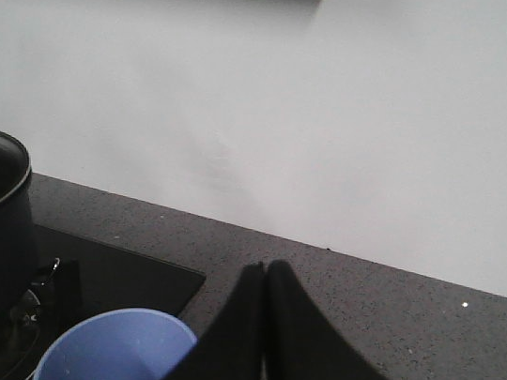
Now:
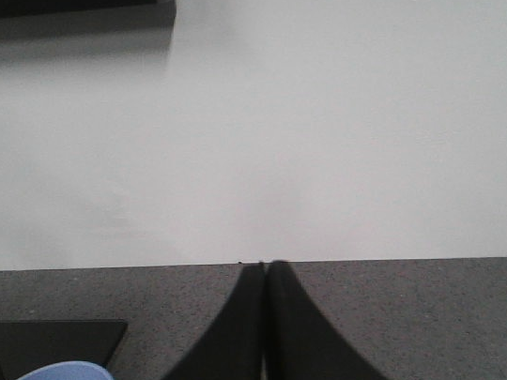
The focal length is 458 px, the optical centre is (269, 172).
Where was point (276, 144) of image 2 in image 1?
[405, 134]
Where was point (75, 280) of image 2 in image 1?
[162, 217]
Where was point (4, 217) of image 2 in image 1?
[110, 138]
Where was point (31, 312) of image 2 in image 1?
[116, 238]
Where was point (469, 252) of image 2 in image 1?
out of view
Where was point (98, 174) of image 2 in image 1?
[209, 119]
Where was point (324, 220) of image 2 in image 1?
[433, 230]
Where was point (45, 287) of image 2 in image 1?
[133, 217]
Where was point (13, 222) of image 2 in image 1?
[118, 146]
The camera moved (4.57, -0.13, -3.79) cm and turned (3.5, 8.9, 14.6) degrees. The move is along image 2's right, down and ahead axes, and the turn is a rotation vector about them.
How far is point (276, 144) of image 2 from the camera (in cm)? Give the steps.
Match in image 1: (405, 134)
Lens distortion: small
Without the rotation = (405, 134) rotated by (-3.5, -8.9, -14.6) degrees = (321, 140)
Shift in x = 321 - 276 = 45 px
Pixels from centre = 321 - 269 = 52 px
Depth = (focal length * move right - pixels from centre * move ahead) / shift = (458 * 4.57 - 52 * (-3.79)) / 45 = (2093.06 - (-197.08)) / 45 = 2290.14 / 45 = 50.9 cm
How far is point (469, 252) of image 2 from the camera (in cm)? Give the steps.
Match in image 1: out of view, so can't triangulate
Depth by eye ~ 54.1 cm
